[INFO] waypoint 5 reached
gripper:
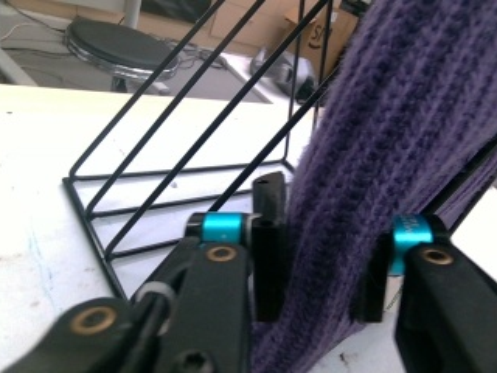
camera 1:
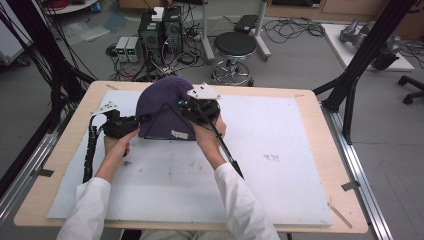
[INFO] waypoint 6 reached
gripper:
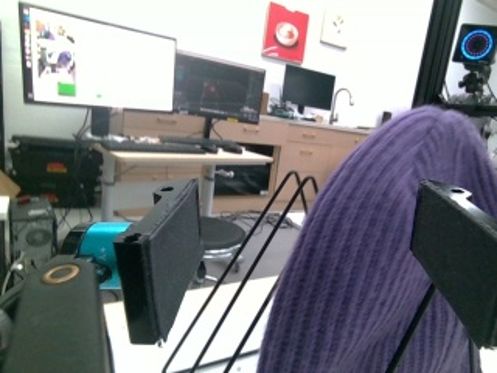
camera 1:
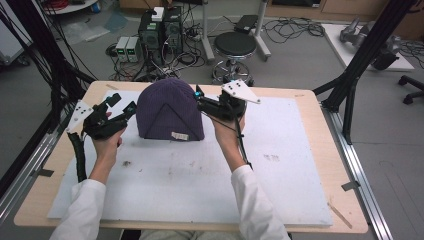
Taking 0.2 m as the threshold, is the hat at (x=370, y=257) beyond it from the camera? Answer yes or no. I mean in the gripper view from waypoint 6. no
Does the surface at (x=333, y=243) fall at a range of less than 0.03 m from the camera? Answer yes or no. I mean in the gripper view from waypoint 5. no
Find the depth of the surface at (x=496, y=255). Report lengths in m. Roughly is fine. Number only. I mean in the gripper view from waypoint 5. 0.34
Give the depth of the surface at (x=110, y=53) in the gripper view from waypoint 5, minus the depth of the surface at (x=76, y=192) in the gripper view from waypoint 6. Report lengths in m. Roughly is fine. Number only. -1.56
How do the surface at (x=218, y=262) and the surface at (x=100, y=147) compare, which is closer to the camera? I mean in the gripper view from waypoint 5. surface at (x=218, y=262)
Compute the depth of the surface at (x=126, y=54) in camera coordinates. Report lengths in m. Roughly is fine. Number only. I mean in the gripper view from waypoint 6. 1.53
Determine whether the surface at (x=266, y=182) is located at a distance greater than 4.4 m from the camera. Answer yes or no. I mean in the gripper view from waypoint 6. no
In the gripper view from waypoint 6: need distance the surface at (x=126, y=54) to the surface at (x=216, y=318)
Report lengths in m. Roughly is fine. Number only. 1.46
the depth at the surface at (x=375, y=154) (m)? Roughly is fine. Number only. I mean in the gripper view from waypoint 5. 0.07
